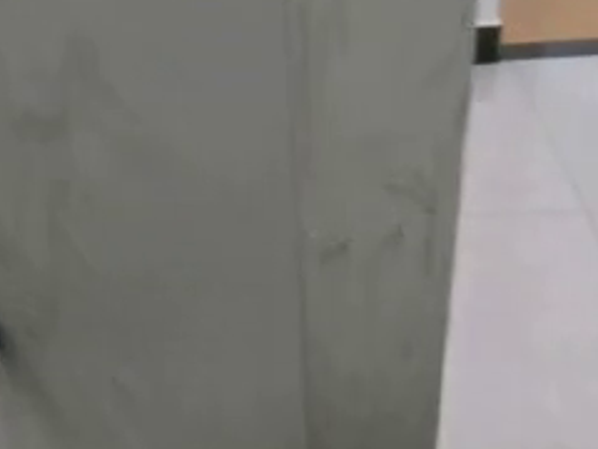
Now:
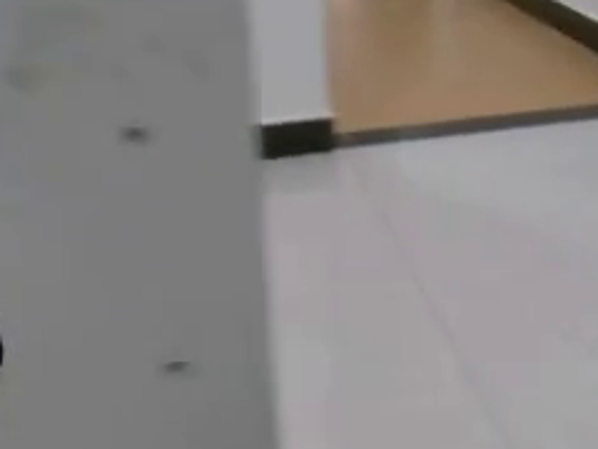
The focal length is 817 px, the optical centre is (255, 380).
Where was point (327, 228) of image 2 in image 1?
[490, 141]
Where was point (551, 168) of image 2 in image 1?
out of view
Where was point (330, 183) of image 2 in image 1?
[496, 96]
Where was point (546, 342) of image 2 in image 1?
out of view
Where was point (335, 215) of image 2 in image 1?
[498, 129]
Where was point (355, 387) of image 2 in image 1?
[512, 304]
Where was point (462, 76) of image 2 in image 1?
out of view
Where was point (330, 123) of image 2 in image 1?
[499, 32]
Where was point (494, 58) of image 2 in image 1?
out of view
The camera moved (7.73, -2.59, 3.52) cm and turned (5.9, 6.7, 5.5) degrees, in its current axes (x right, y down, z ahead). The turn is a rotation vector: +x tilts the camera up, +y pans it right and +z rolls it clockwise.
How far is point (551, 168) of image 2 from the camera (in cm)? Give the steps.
In image 1: out of view, so can't triangulate
Depth by eye: about 162.7 cm
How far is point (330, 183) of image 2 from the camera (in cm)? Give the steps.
In image 1: (496, 96)
Lens distortion: small
With the camera's turn undone = (496, 96) rotated by (-5.9, -6.7, -5.5) degrees = (367, 177)
Disparity in x = 367 - 330 = 37 px
Pixels from centre = 367 - 255 = 112 px
Depth = (focal length * move right - pixels from centre * move ahead) / disparity = (817 * 7.73 - 112 * 3.52) / 37 = (6315.41 - 394.24) / 37 = 5921.17 / 37 = 160.0 cm
